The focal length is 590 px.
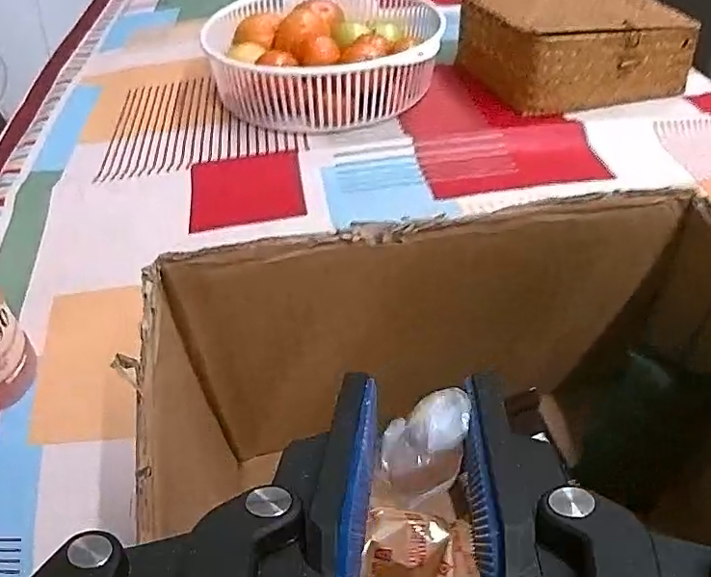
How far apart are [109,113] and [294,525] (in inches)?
24.65

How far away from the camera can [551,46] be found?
0.503 meters

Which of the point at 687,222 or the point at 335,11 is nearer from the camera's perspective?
the point at 687,222

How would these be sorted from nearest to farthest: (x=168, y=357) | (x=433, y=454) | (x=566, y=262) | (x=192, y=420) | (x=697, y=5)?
(x=433, y=454)
(x=168, y=357)
(x=192, y=420)
(x=566, y=262)
(x=697, y=5)

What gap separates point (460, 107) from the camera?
56.9 cm

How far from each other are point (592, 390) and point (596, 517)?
26.2 cm

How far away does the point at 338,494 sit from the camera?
8.6cm

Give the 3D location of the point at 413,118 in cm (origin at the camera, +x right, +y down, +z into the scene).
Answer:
(5.5, -16.5, 55.7)

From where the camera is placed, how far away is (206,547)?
0.243 ft

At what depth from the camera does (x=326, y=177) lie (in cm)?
49.3

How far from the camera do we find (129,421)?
0.334 meters

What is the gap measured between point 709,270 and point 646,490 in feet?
0.383

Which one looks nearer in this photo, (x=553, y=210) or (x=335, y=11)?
(x=553, y=210)

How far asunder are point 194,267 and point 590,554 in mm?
170

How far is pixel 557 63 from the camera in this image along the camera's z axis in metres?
0.516

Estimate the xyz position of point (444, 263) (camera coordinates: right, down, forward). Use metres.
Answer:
(0.034, -0.010, 0.227)

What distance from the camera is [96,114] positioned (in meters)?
0.600
